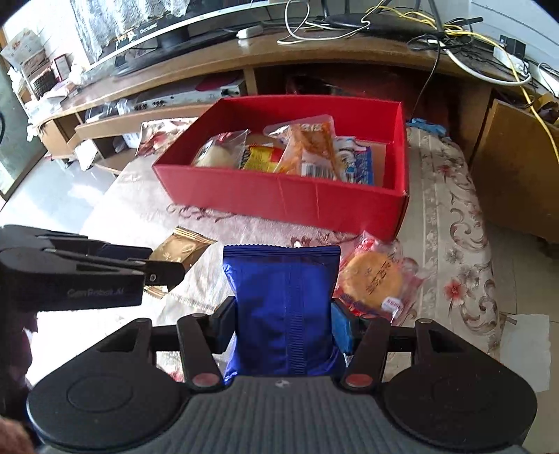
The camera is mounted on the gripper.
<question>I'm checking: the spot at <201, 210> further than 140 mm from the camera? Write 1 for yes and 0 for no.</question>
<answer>1</answer>
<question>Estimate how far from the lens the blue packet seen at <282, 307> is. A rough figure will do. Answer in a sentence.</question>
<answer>The blue packet seen at <282, 307> is at a depth of 129 mm.</answer>
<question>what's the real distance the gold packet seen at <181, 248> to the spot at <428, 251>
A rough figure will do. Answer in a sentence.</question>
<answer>distance from the gold packet seen at <181, 248> to the spot at <428, 251> is roughly 237 mm</answer>
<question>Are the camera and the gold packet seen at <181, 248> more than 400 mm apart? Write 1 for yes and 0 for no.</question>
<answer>0</answer>
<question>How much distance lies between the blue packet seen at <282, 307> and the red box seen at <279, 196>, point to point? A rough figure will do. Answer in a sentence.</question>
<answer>The actual distance between the blue packet seen at <282, 307> and the red box seen at <279, 196> is close to 147 mm.</answer>
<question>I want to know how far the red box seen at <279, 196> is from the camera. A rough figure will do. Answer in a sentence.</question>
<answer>Relative to the camera, the red box seen at <279, 196> sits at a depth of 252 mm.</answer>
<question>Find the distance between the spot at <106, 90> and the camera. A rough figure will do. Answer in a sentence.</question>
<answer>The distance between the lens and the spot at <106, 90> is 482 mm.</answer>
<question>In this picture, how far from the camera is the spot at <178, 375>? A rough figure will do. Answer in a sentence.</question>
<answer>The spot at <178, 375> has a depth from the camera of 206 mm.</answer>
